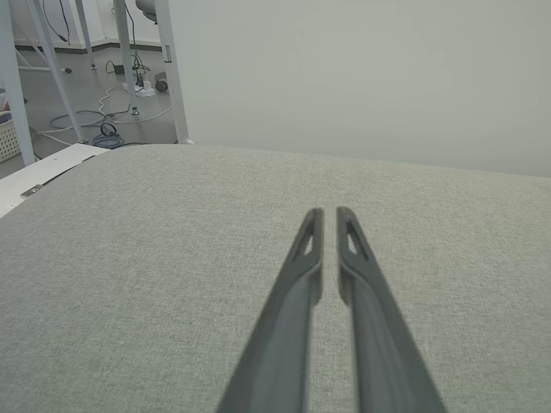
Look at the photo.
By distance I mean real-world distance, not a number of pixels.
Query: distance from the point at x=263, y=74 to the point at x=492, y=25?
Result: 45 cm
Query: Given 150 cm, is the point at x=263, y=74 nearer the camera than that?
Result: yep
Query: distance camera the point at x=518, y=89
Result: 52 cm
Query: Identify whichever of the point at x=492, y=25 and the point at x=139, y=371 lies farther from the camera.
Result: the point at x=492, y=25
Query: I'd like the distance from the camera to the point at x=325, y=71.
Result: 59 cm
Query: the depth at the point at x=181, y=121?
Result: 74 cm
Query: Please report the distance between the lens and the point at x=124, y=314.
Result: 24 cm
